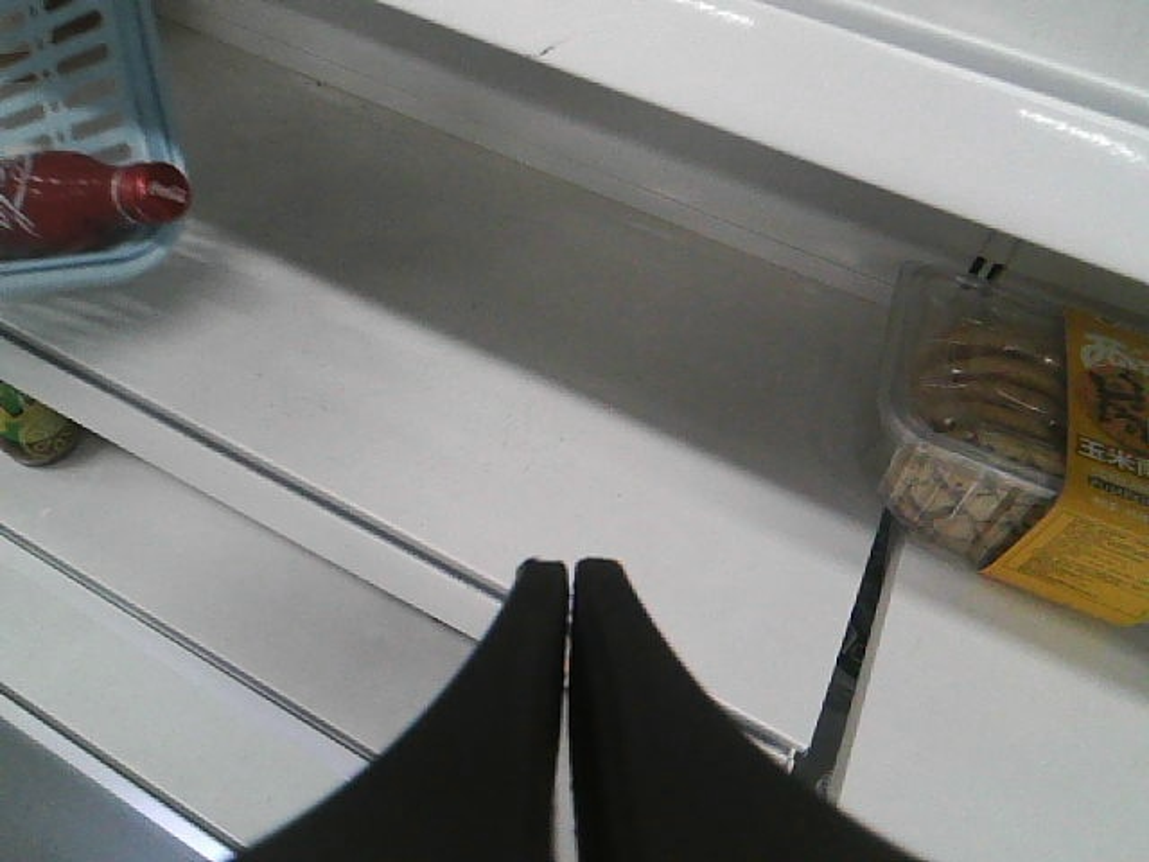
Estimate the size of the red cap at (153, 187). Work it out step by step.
True span ≈ 3.0 cm
Edges: (153, 162), (153, 223)
Apparent span = 223 - 162 = 61 px
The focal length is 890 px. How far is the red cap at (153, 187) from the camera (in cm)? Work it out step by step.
Distance from the camera = focal length * true span / apparent span = 890 * 3.0 / 61 = 43.8 cm
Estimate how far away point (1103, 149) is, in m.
0.185
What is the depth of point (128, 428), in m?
0.492
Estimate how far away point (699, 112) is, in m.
0.216
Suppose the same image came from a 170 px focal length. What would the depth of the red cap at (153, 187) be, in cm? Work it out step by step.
Distance from the camera = focal length * true span / apparent span = 170 * 3.0 / 61 = 8.4 cm
